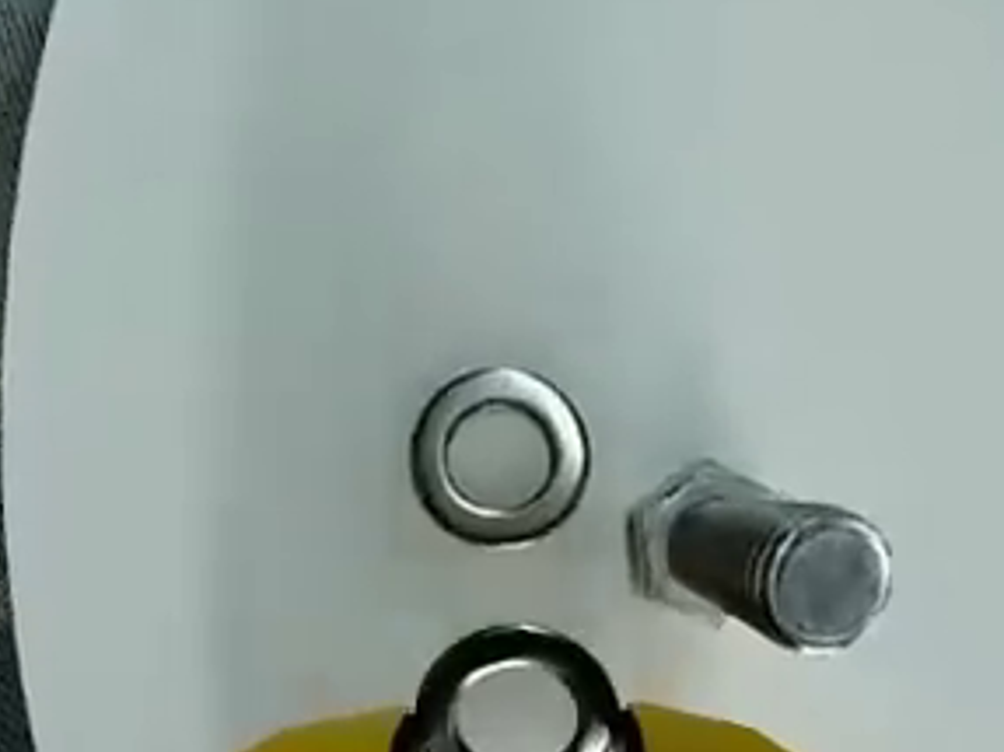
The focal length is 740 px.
In camera coordinates, the washer at column 488, row 389 has a depth of 6 inches.
